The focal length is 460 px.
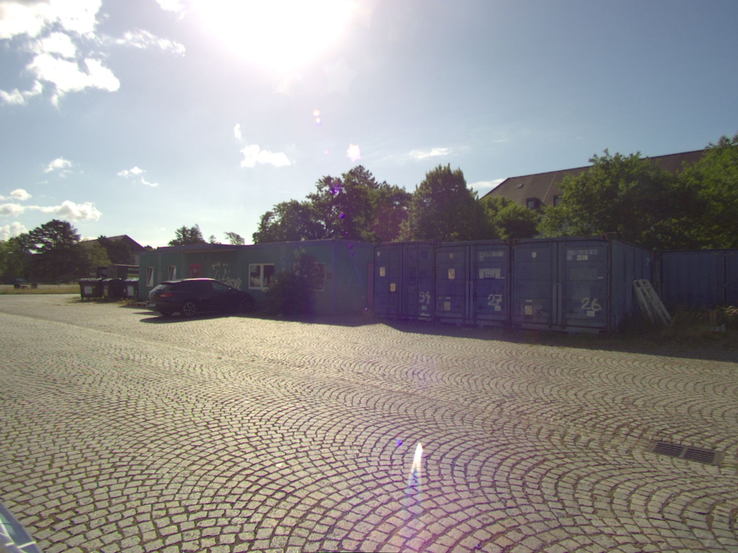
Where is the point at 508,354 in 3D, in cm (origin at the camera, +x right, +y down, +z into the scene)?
(286, 156, 960)

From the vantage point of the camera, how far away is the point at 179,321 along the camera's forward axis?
53.8 ft

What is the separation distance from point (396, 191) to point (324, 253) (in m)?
62.7

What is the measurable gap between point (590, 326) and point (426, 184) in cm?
3453

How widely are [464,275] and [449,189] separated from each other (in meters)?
32.5

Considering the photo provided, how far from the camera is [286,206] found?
48.8 meters

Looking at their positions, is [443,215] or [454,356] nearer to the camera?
[454,356]

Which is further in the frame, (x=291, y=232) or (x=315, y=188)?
(x=315, y=188)

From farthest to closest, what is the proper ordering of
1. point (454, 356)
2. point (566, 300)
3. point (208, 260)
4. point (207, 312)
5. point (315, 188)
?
point (315, 188), point (208, 260), point (207, 312), point (566, 300), point (454, 356)

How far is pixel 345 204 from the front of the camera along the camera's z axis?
158ft

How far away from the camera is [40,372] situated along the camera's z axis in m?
7.08

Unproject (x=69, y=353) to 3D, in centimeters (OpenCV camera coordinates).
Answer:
(-596, 150, 898)

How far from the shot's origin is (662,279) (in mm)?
17136

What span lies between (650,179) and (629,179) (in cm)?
164

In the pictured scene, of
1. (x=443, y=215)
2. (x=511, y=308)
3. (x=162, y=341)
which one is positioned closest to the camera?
(x=162, y=341)

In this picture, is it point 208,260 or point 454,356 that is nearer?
point 454,356

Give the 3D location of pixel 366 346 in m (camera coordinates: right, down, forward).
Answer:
(-0.08, 1.57, 10.63)

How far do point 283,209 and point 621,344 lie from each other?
4152 centimetres

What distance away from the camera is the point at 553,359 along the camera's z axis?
8.86 metres

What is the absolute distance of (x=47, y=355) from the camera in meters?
8.54

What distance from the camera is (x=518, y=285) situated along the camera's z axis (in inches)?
521

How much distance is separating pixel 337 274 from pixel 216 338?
711 centimetres

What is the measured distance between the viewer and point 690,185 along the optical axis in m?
26.3
